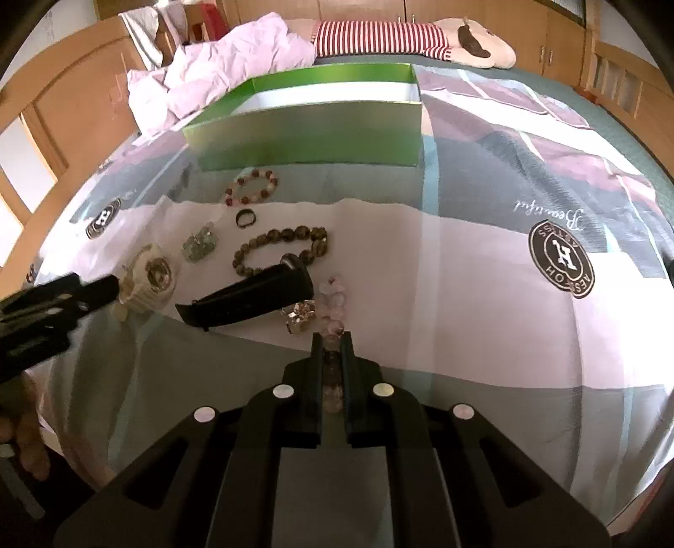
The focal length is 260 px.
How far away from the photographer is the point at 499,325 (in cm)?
14.0

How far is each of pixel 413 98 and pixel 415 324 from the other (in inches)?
11.17

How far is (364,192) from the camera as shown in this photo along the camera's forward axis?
222 millimetres

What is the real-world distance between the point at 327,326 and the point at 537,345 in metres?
0.142

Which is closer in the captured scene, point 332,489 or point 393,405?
point 393,405

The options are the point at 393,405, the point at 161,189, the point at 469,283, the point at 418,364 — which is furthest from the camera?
the point at 161,189

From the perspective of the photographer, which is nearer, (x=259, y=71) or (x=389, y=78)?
(x=389, y=78)

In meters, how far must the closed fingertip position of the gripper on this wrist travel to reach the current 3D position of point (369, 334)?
0.030

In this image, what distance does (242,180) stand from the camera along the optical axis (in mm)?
262

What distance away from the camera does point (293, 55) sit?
510 millimetres

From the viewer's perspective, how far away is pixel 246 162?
274mm

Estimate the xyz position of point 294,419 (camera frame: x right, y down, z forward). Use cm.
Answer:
(-1.1, 4.2, 6.6)

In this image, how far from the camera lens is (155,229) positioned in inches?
9.40

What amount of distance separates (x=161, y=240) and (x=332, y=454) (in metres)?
0.252

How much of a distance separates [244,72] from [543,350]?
0.756 metres

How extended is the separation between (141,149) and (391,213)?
621 millimetres

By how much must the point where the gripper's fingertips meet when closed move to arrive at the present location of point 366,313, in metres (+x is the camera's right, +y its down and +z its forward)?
(0.020, -0.012, 0.029)

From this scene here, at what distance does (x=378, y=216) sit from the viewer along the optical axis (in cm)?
20.3

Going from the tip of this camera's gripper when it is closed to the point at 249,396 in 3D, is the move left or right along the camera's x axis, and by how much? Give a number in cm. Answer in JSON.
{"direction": "left", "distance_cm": 5.1}

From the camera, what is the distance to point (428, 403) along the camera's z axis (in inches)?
4.81

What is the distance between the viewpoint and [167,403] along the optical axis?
0.136m

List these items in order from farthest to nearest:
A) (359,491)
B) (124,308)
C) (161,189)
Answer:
1. (161,189)
2. (124,308)
3. (359,491)

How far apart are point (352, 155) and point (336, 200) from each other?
0.063 meters

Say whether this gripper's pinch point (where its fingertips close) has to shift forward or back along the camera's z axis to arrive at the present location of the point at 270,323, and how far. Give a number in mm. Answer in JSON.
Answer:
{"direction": "forward", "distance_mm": 34}

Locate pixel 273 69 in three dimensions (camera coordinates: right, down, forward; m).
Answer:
(-0.157, -0.538, 0.512)

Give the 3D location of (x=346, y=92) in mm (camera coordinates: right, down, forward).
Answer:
(22, -290, 342)
